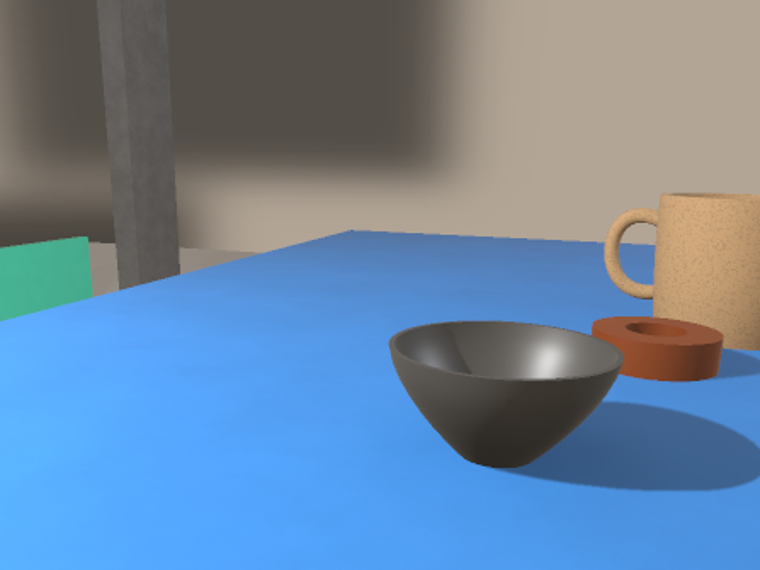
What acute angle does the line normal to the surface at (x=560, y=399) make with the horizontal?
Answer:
20 degrees.
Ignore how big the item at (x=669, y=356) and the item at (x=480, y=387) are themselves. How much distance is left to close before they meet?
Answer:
0.092 m.
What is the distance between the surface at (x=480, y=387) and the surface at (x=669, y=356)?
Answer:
0.175 m.
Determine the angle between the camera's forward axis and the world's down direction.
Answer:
80 degrees.
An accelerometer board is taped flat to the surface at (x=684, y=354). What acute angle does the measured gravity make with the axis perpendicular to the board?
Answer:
88 degrees.
